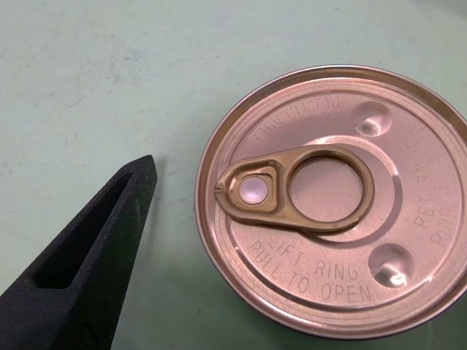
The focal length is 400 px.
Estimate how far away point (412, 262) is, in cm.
8.3
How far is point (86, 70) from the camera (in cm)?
15.7
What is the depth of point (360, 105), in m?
0.098
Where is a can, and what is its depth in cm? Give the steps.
Pixel: (346, 187)
Edge pixels: (346, 65), (346, 338)
Size in pixels = 338 - 65 = 273 px
Real size ~ 6.5 cm
Distance from the camera = focal length * real size / size in pixels = 400 * 6.5 / 273 = 9.5 cm
